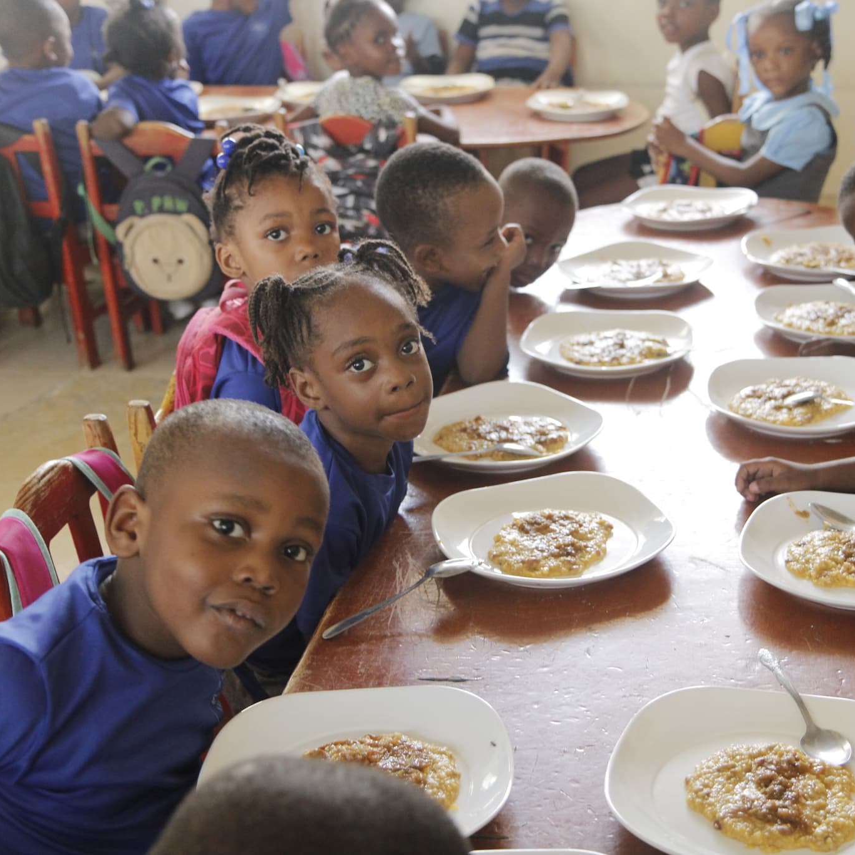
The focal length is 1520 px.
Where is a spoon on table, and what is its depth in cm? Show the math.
Position in the image: (382, 604)
Edge pixels: (323, 636), (470, 558)
Size in the image = √((470 − 323)² + (636 − 558)²) = 166 px
Actual size ≈ 16.0 cm
Distance from the camera = focal length × actual size ÷ size in the image = 1520 × 16.0 ÷ 166 = 146.5 cm
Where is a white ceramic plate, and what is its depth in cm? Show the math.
Position in the image: (383, 717)
Edge pixels: (232, 720), (512, 750)
Size in the image = √((512 − 232)² + (750 − 720)²) = 282 px
Actual size ≈ 23.5 cm
Distance from the camera = focal length × actual size ÷ size in the image = 1520 × 23.5 ÷ 282 = 126.7 cm
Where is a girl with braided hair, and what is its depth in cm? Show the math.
Position in the image: (347, 410)
Edge pixels: (274, 691), (366, 241)
Size in the image = √((366 − 274)² + (691 − 241)²) = 459 px
Actual size ≈ 48.4 cm
Distance from the camera = focal length × actual size ÷ size in the image = 1520 × 48.4 ÷ 459 = 160.3 cm
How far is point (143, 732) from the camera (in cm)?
130.7
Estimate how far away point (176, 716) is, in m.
1.335
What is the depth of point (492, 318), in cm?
203.0
